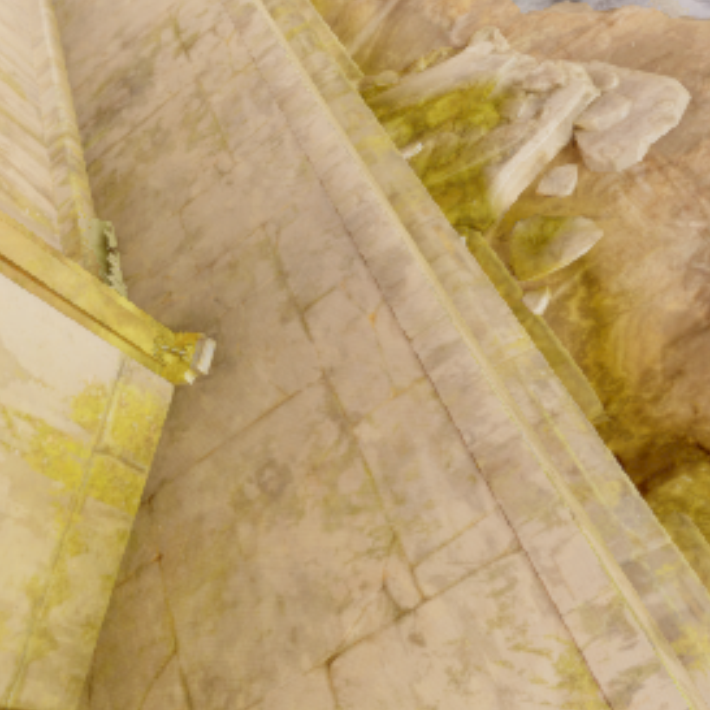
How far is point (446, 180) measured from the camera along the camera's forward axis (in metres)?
5.51

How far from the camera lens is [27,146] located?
5299 millimetres

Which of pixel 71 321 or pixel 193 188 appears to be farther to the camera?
pixel 193 188

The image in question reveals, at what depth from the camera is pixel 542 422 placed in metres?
3.48

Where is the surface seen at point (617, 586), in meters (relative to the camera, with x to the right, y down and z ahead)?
(0.79, 0.69, 2.66)

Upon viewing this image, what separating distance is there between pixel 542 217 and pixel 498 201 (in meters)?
0.29

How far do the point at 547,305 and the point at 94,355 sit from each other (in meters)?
2.64

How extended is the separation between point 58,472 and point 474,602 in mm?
1778

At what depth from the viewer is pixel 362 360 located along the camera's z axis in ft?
11.7

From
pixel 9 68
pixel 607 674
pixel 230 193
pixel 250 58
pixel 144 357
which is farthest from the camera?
pixel 9 68

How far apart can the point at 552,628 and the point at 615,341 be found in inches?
88.5

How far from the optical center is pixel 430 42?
6806 mm

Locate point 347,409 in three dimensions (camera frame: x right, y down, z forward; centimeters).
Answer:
(-4, 21, 348)

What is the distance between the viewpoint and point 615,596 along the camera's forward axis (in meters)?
2.65

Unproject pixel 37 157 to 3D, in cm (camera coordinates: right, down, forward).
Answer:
(-214, -134, 535)

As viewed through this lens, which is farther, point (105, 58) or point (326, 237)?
point (105, 58)

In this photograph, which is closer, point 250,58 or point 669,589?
point 669,589

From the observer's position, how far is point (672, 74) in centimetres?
547

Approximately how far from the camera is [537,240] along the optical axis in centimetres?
518

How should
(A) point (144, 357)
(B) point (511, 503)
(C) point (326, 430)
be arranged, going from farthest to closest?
1. (A) point (144, 357)
2. (C) point (326, 430)
3. (B) point (511, 503)

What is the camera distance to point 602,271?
4.87m

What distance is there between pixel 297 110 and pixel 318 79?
0.86 m

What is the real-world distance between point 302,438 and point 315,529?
41 centimetres
